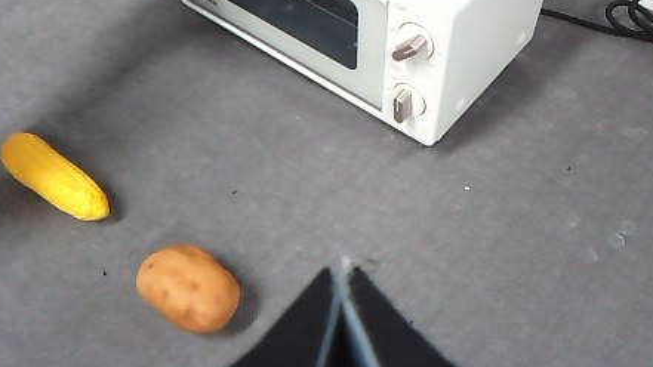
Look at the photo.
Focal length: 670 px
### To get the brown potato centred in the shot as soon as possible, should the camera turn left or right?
left

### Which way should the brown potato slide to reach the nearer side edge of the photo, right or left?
left

